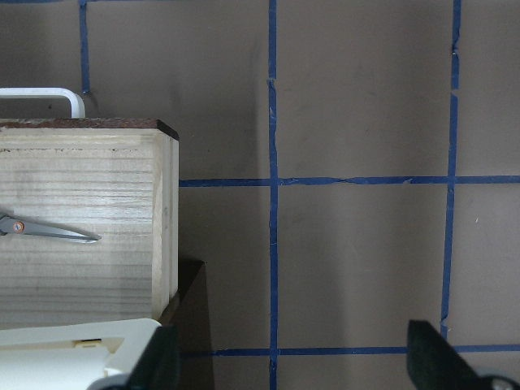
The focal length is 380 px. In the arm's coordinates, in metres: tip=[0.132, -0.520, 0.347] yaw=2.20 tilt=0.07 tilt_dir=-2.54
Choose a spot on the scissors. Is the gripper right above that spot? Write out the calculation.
Scissors: at (11, 223)
Where the gripper would land: (271, 227)
Error right in the image ≈ -0.272 m
Error up in the image ≈ 0.024 m
Image right, in the arm's axes = (cos(yaw), sin(yaw)) = (cos(2.20), sin(2.20)) = (-0.589, 0.808)
Image up, in the arm's axes = (-sin(yaw), cos(yaw)) = (-0.808, -0.589)
Move = error right × image right + error up × image up = -0.272 × (-0.589, 0.808) + 0.024 × (-0.808, -0.589) = (0.141, -0.234) m
Goal = tip + move = (0.132, -0.520) + (0.141, -0.234) = (0.273, -0.754) m
Distance to move = √(0.141² + (-0.234)²) = 0.273 m
Lined up (within 0.02 m)? 0.273 ≥ 0.02, so no
